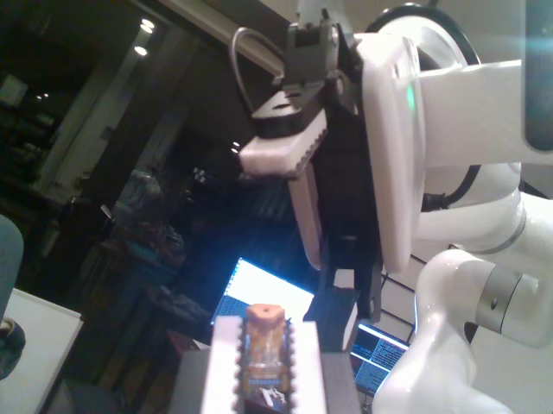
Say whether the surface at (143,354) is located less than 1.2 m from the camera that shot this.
Nope
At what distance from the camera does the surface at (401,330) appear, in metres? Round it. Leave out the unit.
3.10
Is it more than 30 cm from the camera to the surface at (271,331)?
Nope
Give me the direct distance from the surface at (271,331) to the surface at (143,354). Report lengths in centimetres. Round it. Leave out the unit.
305
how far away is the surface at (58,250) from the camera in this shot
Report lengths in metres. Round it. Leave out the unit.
2.91
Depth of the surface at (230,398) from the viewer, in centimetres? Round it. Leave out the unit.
10
